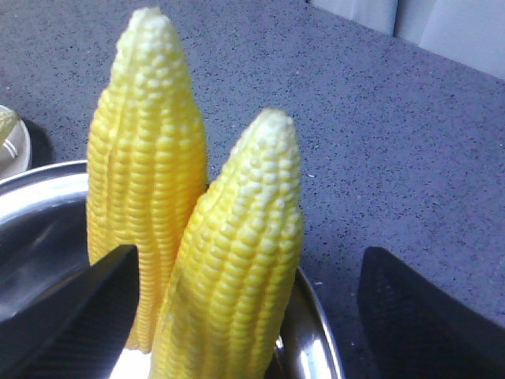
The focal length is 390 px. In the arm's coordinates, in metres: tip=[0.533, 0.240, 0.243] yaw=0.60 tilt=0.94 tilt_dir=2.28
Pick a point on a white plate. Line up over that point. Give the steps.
White plate: pixel (16, 148)
Going straight down, the gripper lands at: (253, 274)
Offset right in the image: about -0.248 m
Offset up in the image: about 0.185 m
Image right, in the arm's axes = (cos(yaw), sin(yaw)) = (cos(0.60), sin(0.60)) = (0.825, 0.565)
Image up, in the arm's axes = (-sin(yaw), cos(yaw)) = (-0.565, 0.825)
Move = offset right * image right + offset up * image up = -0.248 * (0.825, 0.565) + 0.185 * (-0.565, 0.825) = (-0.309, 0.013) m
New position = tip + move = (0.533, 0.240) + (-0.309, 0.013) = (0.224, 0.253) m
Length of the move = sqrt((-0.309)^2 + 0.013^2) = 0.309 m
Already lined up (within 0.02 m)? 0.309 >= 0.02, so no
